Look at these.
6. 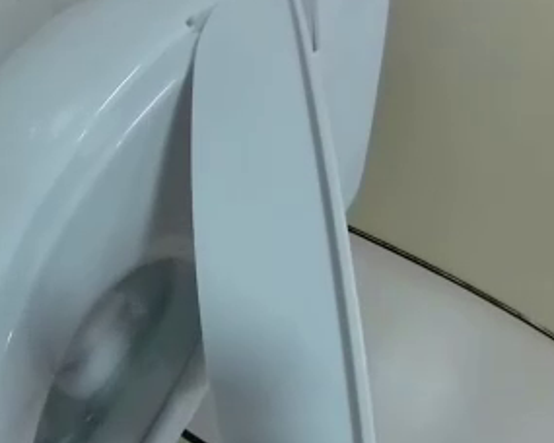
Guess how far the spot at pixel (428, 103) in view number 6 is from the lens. About 53.9 cm.
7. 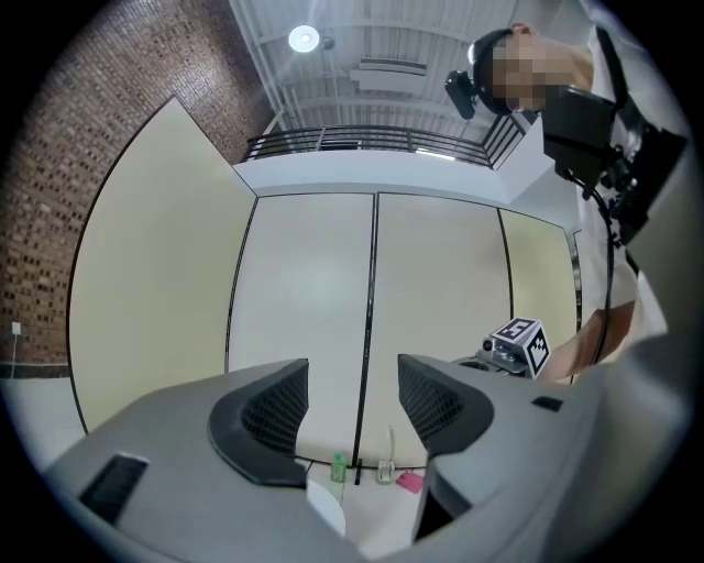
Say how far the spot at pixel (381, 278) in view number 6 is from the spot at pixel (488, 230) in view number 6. Close to 39.1 cm.
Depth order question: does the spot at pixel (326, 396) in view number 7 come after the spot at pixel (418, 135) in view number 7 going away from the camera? No
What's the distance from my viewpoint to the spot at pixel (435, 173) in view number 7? I'd say 170.7 cm.
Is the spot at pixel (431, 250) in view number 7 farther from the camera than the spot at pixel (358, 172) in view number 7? No
